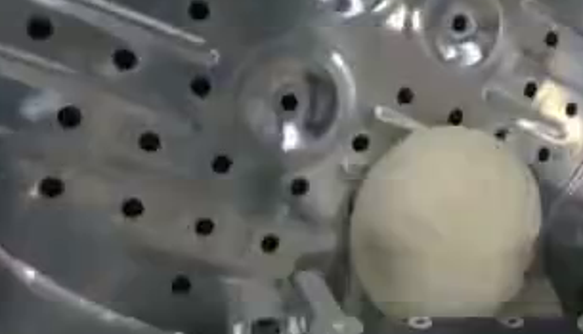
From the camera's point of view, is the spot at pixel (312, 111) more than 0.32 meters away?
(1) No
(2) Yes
(1) No
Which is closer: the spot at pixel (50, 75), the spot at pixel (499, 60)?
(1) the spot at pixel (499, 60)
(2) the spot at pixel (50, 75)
(2) the spot at pixel (50, 75)
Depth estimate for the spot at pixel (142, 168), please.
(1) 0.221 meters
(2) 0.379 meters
(1) 0.221 meters
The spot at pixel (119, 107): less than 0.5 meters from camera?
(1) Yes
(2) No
(1) Yes
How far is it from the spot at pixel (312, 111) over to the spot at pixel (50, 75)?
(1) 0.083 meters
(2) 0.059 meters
(1) 0.083 meters
